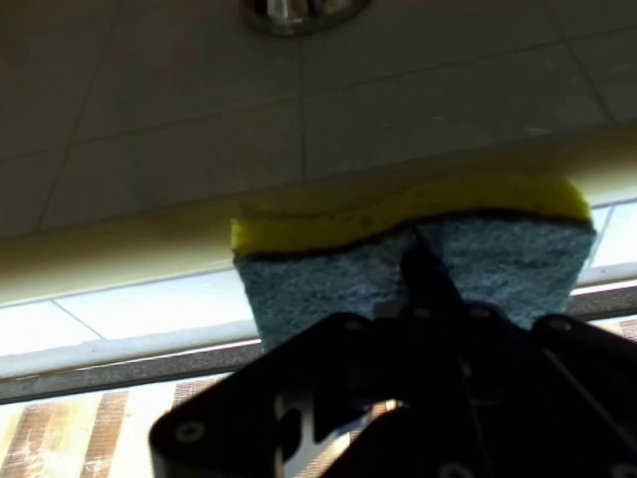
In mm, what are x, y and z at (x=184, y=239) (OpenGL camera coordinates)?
(-50, 0, -181)

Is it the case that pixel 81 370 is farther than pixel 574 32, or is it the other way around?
pixel 81 370

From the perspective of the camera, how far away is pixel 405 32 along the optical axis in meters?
0.22

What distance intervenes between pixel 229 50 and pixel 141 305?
0.13 meters

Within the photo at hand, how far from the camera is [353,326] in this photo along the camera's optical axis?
0.388 feet

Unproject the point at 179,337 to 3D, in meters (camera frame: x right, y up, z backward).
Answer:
(-0.092, -0.065, -0.324)

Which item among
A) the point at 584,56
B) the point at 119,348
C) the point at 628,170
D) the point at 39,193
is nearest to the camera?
the point at 628,170

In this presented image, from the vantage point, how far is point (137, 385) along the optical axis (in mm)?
348

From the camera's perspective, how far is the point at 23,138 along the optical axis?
0.23m

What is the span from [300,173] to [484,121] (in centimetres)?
7.0

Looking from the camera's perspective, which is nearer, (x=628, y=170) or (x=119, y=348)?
(x=628, y=170)

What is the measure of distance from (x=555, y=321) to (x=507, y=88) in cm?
10.2

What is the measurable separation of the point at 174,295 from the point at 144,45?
14.3 centimetres

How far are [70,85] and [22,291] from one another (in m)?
0.12

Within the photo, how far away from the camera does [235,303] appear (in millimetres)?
209

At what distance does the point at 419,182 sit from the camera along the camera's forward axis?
16.9 centimetres

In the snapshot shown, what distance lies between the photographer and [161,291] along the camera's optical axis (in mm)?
198

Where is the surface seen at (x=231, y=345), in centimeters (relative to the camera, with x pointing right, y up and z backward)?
(-6.1, -7.5, -34.4)

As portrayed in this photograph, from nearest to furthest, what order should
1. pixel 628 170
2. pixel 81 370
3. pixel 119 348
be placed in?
pixel 628 170 < pixel 119 348 < pixel 81 370

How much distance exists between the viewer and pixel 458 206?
0.501ft

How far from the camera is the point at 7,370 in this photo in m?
0.36

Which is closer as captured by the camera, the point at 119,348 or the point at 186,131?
the point at 186,131

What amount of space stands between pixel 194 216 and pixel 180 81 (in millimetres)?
87
